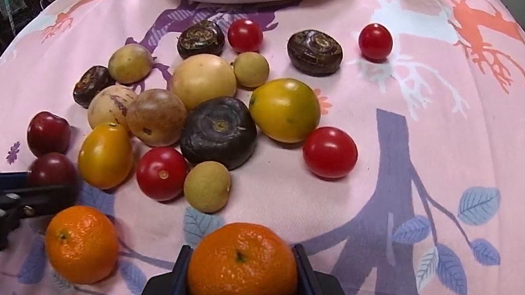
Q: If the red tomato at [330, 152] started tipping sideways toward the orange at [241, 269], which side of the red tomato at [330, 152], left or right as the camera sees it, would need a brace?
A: left
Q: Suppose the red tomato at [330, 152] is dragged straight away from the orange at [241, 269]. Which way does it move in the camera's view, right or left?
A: right
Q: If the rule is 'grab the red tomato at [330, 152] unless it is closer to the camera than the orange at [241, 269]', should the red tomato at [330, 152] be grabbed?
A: yes
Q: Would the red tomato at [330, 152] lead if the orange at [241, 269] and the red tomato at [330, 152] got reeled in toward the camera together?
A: no
